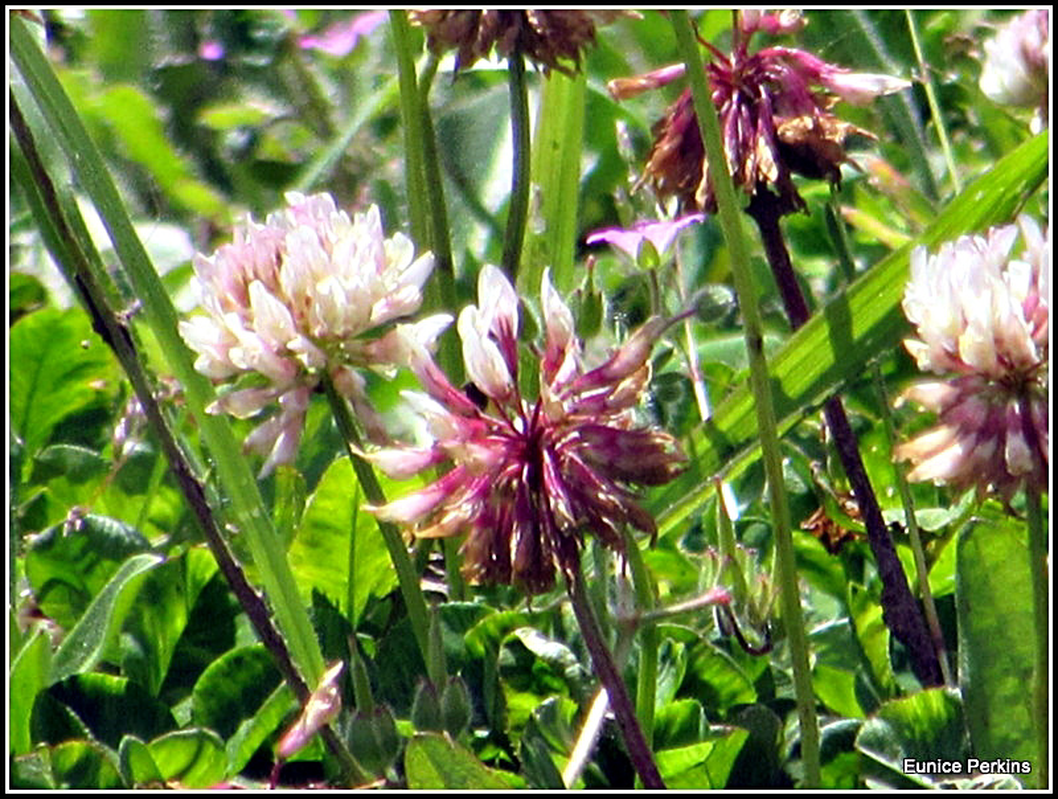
Looking at this photo, what's the depth of the sunlit grass blade at [169, 345]? Round it.
Answer:
approx. 21 cm
Looking at this photo, what's the depth of the green flower stem at [759, 397]? Round it.
Answer:
approx. 20 cm
Looking at this photo, what's the depth of the wilted brown flower head at [530, 443]? Round it.
Answer:
approx. 19 cm
Looking at this photo, what's the depth of the green leaf at [845, 334]? Round it.
Answer:
approx. 22 cm
Looking at this photo, what's the depth of the dark purple stem at [853, 466]? Round it.
Answer:
approx. 23 cm
Looking at this photo, what's the depth of the point at [991, 683]? Round it.
Answer:
approx. 21 cm
